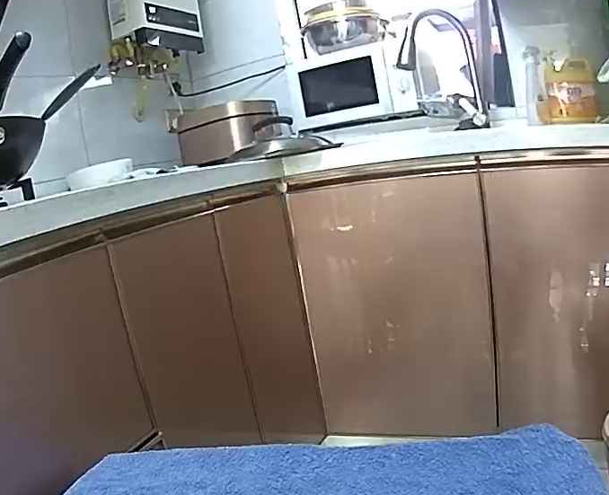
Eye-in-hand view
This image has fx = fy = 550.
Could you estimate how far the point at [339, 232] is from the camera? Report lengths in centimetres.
127.0 centimetres
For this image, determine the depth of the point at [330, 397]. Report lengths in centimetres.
136.5 centimetres
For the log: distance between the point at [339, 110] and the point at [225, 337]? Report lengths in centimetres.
99.5 centimetres
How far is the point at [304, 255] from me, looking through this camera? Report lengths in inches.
51.8 inches
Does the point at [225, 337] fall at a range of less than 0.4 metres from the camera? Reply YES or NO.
NO
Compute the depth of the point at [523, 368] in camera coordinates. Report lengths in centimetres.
115.5 centimetres
